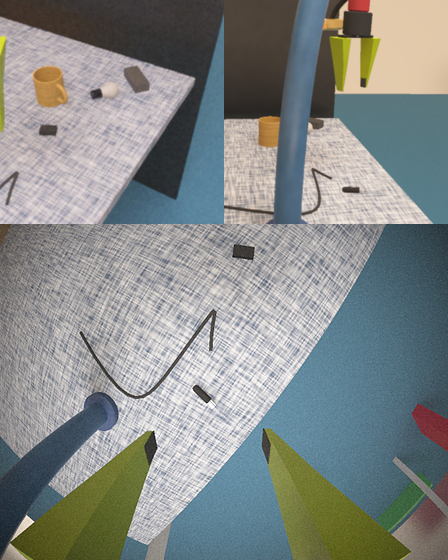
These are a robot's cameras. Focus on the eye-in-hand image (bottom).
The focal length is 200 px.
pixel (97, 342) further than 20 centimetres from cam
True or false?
True
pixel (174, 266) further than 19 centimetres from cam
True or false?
True
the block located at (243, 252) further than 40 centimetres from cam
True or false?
False
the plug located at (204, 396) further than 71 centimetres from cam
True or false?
False
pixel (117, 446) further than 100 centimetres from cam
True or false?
False
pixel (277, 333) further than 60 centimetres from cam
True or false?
False
